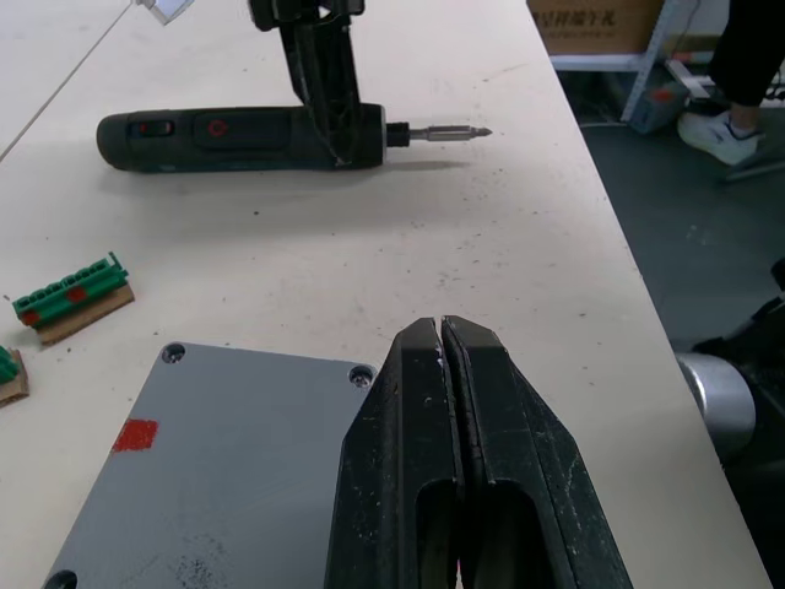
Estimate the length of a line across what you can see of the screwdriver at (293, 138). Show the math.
Actual size ≈ 24.0 cm
Opposite edges: (98, 143), (489, 133)
Size in pixels = √((489 - 98)² + (143 - 133)²) = 391 px
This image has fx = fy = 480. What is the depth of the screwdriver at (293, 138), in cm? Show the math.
Distance from the camera = focal length × actual size / size in pixels = 480 × 24.0 / 391 = 29.5 cm
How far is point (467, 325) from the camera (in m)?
0.09
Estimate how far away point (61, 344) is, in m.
0.22
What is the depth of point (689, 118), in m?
1.31
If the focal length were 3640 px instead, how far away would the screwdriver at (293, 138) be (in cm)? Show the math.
Distance from the camera = focal length × actual size / size in pixels = 3640 × 24.0 / 391 = 223.4 cm
